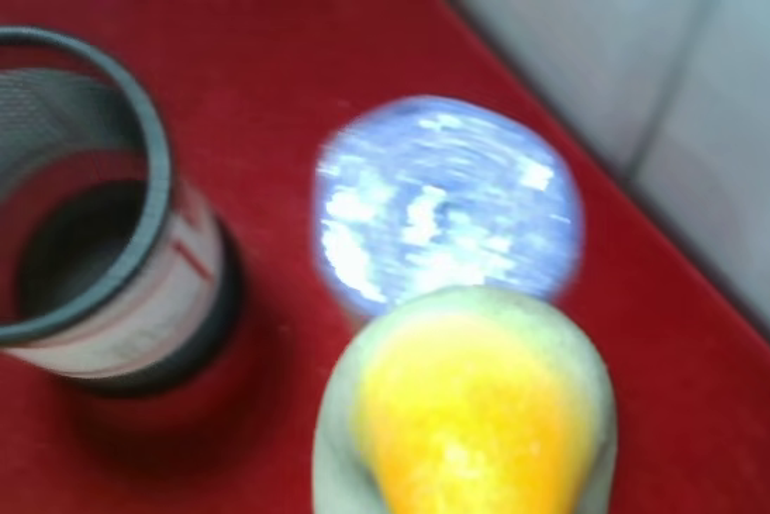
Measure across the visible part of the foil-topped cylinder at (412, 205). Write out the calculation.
True size ~ 6.4 cm
Endpoints: (315, 216), (573, 188)
Size in pixels = sqrt((573 - 315)**2 + (216 - 188)**2) = 260 px
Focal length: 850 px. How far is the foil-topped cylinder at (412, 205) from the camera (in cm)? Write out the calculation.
Distance = focal length * true size / size in pixels = 850 * 6.4 / 260 = 20.9 cm
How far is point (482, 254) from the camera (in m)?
0.205
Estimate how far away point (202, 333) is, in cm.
29.2
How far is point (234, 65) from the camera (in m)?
0.339
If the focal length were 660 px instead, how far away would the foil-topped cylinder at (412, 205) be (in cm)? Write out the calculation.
Distance = focal length * true size / size in pixels = 660 * 6.4 / 260 = 16.2 cm
